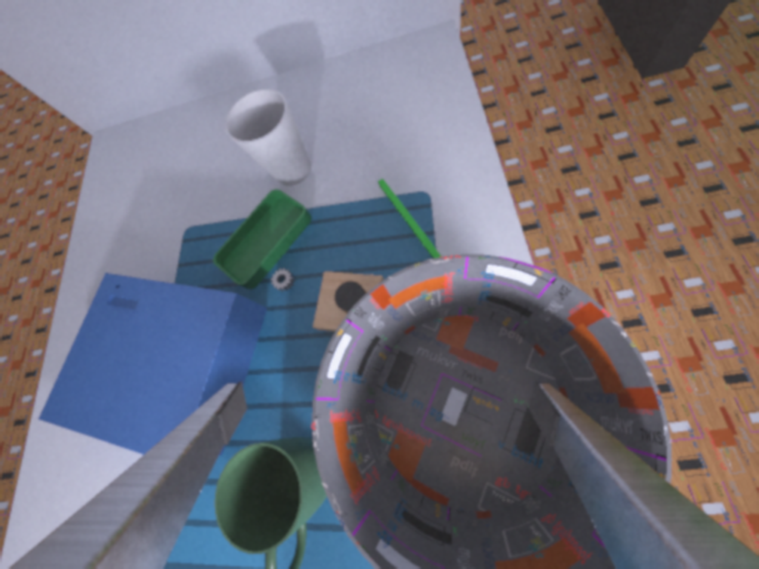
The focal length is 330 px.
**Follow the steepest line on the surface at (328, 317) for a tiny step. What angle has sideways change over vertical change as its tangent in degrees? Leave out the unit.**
90

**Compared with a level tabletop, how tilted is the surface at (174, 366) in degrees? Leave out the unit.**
0

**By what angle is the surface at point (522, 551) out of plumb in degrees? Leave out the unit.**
3

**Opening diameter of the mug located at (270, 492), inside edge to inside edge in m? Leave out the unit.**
0.079

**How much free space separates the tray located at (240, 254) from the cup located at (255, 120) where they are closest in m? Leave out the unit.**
0.019

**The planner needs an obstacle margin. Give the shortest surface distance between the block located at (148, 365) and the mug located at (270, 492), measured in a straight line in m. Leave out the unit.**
0.073

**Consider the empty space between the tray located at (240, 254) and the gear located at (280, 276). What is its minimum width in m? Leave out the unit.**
0.018

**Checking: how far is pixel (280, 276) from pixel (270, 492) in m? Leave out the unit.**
0.263

